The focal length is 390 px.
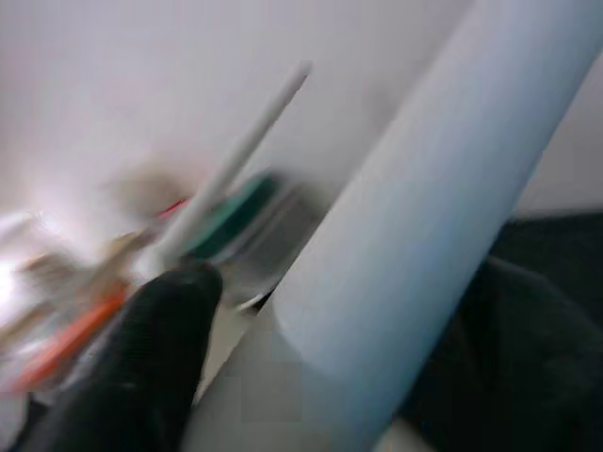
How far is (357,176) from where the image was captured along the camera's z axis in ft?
0.294

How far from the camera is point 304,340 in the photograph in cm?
7.1

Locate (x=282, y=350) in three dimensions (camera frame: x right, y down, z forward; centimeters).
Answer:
(-0.4, 2.3, 7.2)

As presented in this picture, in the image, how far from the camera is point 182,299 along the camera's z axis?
0.250 ft

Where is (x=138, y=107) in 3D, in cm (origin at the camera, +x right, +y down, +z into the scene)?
(-36.3, -25.7, 84.0)

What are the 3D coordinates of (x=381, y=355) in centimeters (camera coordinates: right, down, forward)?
(1.4, 2.4, 6.9)

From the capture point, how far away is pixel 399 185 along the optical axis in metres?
0.077

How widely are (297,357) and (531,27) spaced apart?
85 millimetres

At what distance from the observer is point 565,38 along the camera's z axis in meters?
0.084

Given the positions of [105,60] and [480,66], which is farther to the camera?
[105,60]

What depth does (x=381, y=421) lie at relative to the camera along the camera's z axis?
70mm

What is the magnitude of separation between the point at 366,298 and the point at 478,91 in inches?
1.95

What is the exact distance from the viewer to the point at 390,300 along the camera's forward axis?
7.1 cm

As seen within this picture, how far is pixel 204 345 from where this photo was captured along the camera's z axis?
0.259 feet

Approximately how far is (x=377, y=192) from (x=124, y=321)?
0.054m

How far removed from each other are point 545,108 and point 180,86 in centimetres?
82.2

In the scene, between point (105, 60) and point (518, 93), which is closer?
point (518, 93)

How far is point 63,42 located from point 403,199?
1.004 metres

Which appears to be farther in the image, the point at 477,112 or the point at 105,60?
the point at 105,60

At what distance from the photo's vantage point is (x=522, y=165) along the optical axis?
81mm

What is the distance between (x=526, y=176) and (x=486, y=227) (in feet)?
0.057
